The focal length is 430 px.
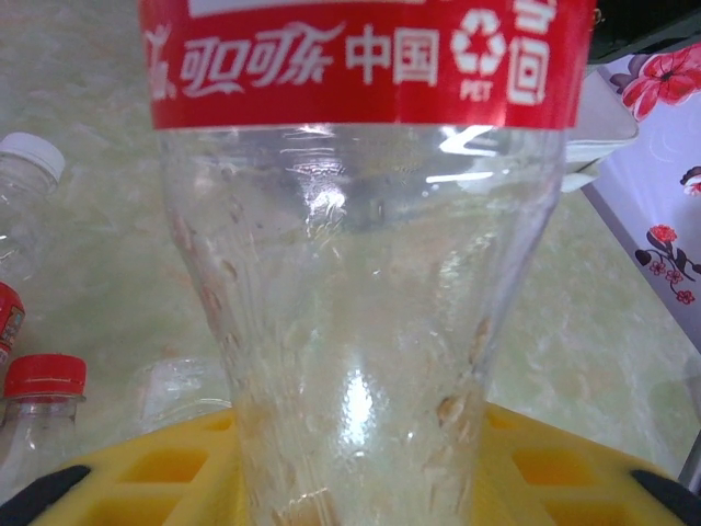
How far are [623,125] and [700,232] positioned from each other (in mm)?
196

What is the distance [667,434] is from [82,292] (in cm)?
53.8

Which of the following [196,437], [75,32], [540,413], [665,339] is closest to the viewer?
[196,437]

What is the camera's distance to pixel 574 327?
1.453ft

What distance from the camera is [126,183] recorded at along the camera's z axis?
0.288 meters

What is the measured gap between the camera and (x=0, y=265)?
23.3 cm

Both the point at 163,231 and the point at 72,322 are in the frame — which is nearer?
the point at 72,322

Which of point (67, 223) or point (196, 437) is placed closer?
point (196, 437)

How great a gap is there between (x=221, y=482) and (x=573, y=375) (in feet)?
1.402

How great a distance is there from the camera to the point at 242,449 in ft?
0.213

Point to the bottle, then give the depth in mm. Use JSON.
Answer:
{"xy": [363, 286], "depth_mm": 62}

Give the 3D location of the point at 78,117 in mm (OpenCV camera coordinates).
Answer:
(-187, -99, 292)

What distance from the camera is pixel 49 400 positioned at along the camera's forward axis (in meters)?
0.192

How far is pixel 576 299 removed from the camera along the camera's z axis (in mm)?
466

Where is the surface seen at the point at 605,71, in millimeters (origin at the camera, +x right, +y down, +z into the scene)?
(348, -261, 583)

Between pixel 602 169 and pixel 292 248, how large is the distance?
2.252 feet

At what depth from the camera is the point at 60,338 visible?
0.231 m

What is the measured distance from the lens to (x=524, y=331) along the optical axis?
1.325 feet
